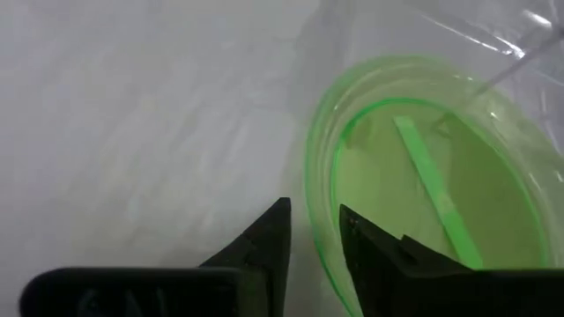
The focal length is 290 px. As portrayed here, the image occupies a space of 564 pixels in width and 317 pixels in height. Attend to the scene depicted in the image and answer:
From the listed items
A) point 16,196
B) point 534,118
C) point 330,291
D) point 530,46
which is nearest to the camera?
point 16,196

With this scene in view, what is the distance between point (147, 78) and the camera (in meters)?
0.112

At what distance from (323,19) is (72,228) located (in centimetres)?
14.9

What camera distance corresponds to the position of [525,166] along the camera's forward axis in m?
0.171

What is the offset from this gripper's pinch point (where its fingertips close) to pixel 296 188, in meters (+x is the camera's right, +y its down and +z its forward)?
(-0.005, -0.007, 0.007)

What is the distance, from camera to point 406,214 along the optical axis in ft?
0.443

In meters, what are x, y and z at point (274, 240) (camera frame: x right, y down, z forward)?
(-0.002, 0.020, 0.072)

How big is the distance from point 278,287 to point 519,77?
23.3 centimetres

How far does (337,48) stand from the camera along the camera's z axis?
152mm

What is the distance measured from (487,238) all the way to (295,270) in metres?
0.106

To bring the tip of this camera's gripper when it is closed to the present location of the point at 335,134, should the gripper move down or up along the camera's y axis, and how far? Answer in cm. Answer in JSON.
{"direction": "up", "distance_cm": 3.1}

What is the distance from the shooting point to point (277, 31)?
14.3 cm

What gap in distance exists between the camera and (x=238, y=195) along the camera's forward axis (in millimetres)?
107

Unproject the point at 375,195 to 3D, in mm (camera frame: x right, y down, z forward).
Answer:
(44, 17, 133)

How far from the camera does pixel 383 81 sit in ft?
0.521

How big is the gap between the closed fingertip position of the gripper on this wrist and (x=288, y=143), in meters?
0.030

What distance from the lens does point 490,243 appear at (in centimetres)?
14.3

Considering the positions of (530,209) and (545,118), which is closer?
(530,209)

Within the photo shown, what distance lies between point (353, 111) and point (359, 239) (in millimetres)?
81

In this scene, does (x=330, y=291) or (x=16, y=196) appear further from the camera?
(x=330, y=291)

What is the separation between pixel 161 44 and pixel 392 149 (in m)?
0.118

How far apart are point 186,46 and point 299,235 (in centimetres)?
9.3

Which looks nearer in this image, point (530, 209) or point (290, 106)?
point (290, 106)

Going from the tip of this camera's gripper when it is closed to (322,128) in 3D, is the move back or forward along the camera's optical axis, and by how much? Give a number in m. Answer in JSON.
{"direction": "forward", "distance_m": 0.025}

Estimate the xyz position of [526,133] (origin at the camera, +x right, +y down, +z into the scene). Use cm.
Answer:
(15.7, -1.7, 18.3)

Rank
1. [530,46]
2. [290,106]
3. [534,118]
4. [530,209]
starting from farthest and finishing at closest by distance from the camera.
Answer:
[530,46] → [534,118] → [530,209] → [290,106]

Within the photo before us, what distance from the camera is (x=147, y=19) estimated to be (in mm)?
121
